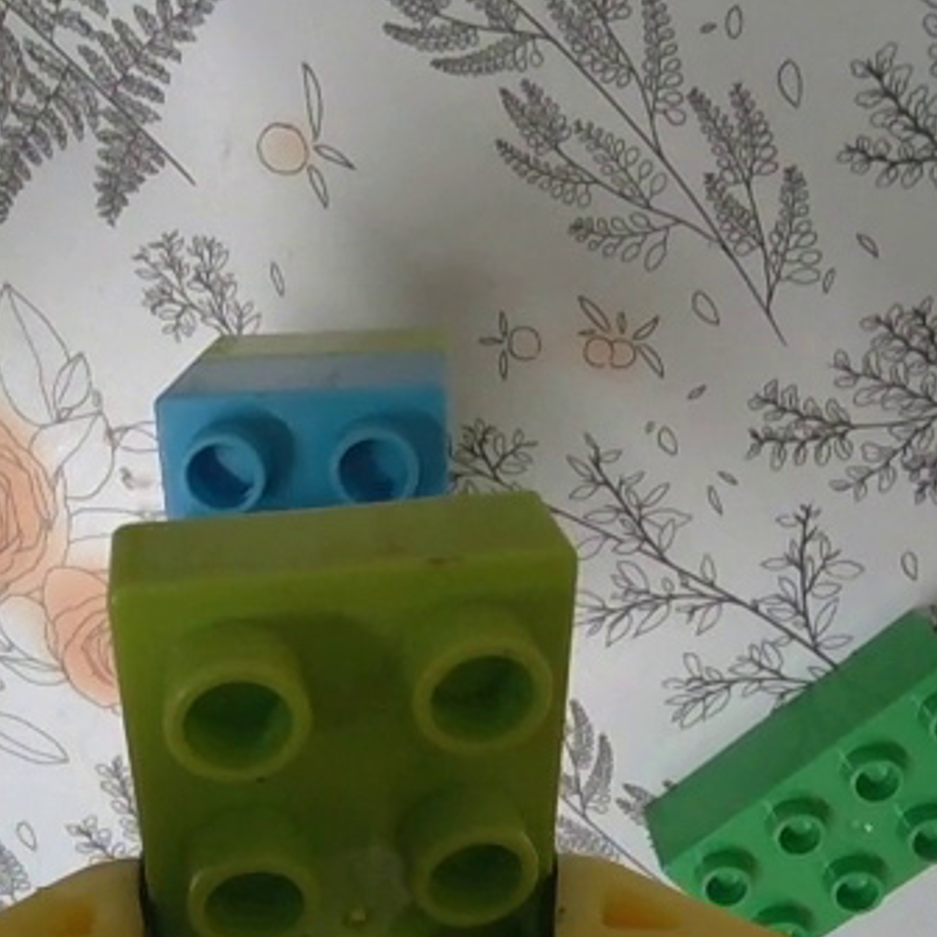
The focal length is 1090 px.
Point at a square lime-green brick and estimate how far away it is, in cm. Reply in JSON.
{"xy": [344, 673], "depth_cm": 7.3}
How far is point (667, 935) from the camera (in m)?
0.076
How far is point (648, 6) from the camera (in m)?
0.170
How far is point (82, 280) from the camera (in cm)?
19.1
